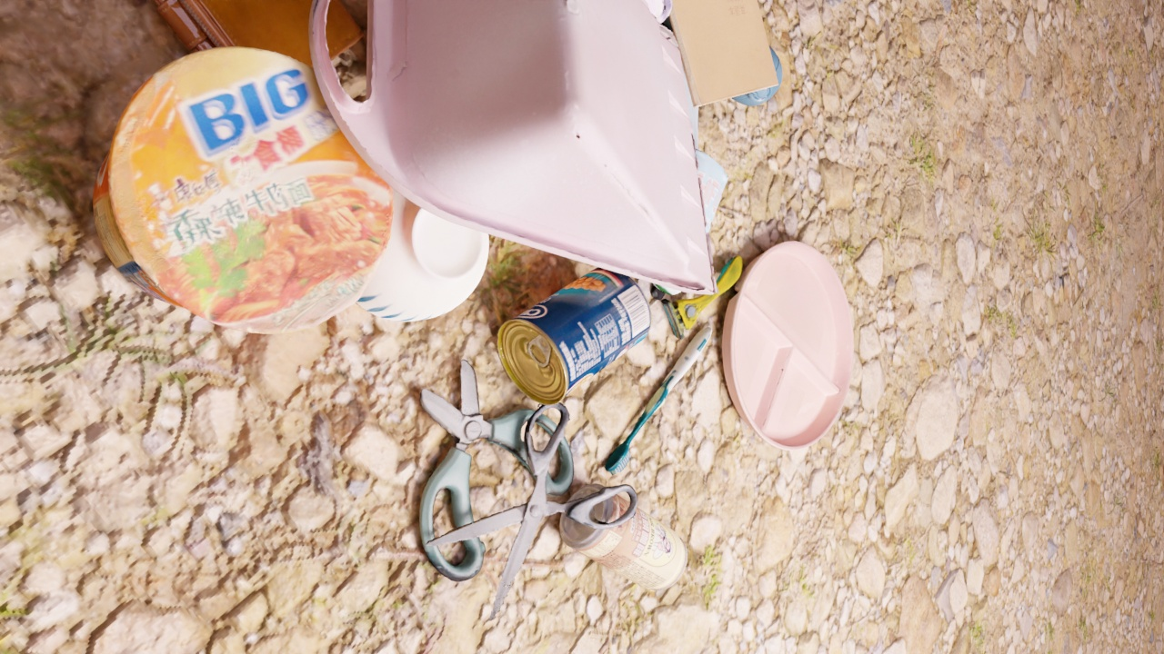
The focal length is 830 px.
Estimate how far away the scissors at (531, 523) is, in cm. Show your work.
Edges: (491, 615), (636, 493)
Physical span parallel to the image plane ≈ 14.7 cm
Apparent span = √((636 - 491)² + (615 - 493)²) = 189 px
Distance from the camera = focal length × physical span / apparent span = 830 × 14.7 / 189 = 64.6 cm
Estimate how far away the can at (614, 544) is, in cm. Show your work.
Edges: (567, 499), (686, 564)
Physical span parallel to the image plane ≈ 11.8 cm
Apparent span = √((686 - 567)² + (564 - 499)²) = 136 px
Distance from the camera = focal length × physical span / apparent span = 830 × 11.8 / 136 = 72.0 cm
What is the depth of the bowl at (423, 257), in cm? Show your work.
Edges: (429, 212), (393, 321)
Physical span parallel to the image plane ≈ 8.1 cm
Apparent span = √((429 - 393)² + (321 - 212)²) = 115 px
Distance from the camera = focal length × physical span / apparent span = 830 × 8.1 / 115 = 58.5 cm
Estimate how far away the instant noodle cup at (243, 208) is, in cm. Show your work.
Edges: (94, 196), (392, 196)
Physical span parallel to the image plane ≈ 17.2 cm
Apparent span = 392 - 94 = 298 px
Distance from the camera = focal length × physical span / apparent span = 830 × 17.2 / 298 = 47.9 cm
